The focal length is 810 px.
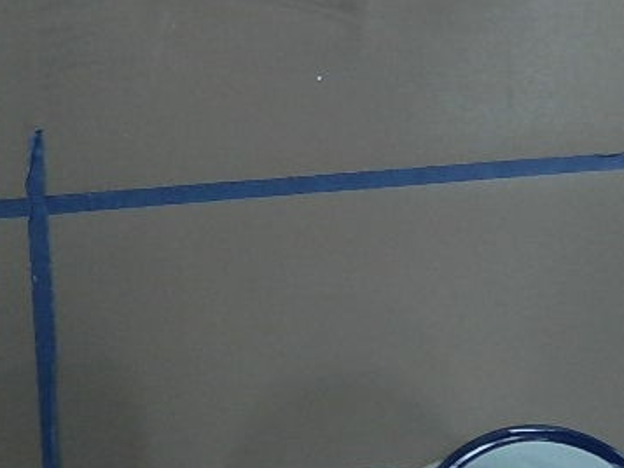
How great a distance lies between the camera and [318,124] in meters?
0.44

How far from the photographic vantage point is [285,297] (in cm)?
40.6

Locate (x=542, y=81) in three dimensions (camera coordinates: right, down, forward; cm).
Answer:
(12.9, -8.5, 46.0)

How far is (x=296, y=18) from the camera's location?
0.46m

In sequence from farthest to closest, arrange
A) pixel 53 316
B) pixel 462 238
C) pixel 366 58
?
pixel 366 58 > pixel 462 238 > pixel 53 316

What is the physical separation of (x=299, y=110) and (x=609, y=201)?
0.17 metres

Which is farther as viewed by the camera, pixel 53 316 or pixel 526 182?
pixel 526 182

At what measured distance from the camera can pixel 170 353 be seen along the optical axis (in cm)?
39.2

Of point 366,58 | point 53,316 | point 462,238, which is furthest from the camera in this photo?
point 366,58

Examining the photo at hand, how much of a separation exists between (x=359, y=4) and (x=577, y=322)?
211 mm

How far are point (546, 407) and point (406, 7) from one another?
0.763ft

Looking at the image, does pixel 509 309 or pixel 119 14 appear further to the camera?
pixel 119 14

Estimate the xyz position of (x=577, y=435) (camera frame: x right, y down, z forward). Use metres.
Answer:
(0.099, 0.075, 0.295)

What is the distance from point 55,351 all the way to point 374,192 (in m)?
0.18

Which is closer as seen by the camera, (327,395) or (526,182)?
(327,395)

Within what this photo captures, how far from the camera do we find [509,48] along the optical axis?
1.522ft

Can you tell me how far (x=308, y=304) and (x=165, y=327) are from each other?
0.234 feet

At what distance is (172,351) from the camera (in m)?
0.39

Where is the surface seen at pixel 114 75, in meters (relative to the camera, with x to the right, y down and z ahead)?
(-0.102, -0.082, 0.435)

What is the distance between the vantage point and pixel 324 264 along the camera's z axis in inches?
16.28

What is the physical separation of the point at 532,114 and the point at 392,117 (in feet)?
0.26

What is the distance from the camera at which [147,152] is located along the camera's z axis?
1.388 ft

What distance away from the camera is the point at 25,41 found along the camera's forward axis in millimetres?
436
